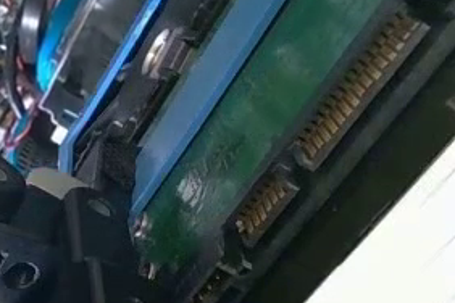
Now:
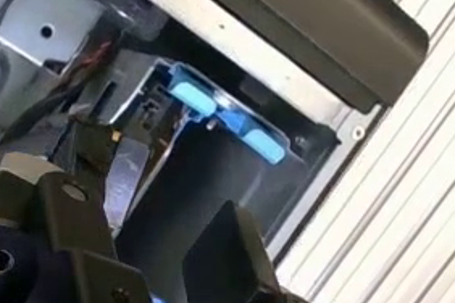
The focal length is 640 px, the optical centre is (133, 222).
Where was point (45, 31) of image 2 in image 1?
out of view
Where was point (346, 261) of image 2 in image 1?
out of view
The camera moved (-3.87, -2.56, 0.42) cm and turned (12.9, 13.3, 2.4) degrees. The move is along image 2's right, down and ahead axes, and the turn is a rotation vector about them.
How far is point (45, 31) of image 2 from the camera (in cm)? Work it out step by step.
Same point in image 1: out of view, so can't triangulate
Depth ≈ 24.9 cm
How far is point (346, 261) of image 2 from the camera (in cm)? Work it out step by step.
Same point in image 1: out of view, so can't triangulate
Depth ≈ 43.6 cm
